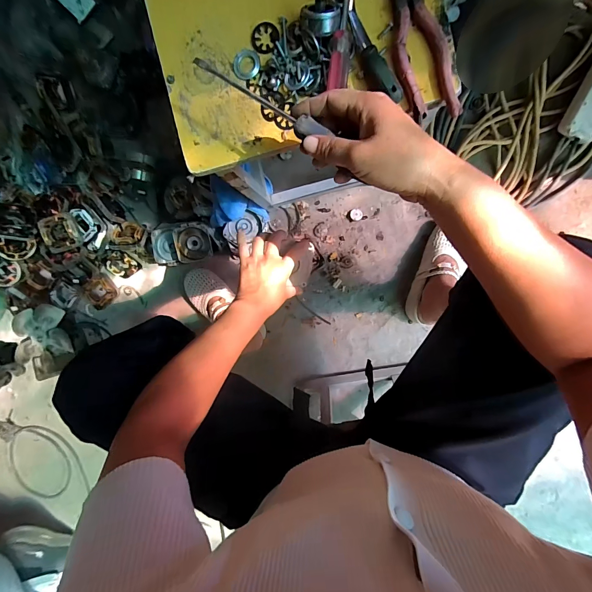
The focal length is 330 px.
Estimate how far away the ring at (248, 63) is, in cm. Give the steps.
Endpoints: (246, 49), (246, 81)
Actual size ≈ 3.8 cm
Size in pixels = 81 - 49 = 32 px
Depth = focal length * actual size / size in pixels = 330 * 3.8 / 32 = 39.2 cm
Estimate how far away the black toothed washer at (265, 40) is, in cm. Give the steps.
Endpoints: (265, 21), (265, 54)
Actual size ≈ 3.9 cm
Size in pixels = 54 - 21 = 33 px
Depth = focal length * actual size / size in pixels = 330 * 3.9 / 33 = 39.0 cm
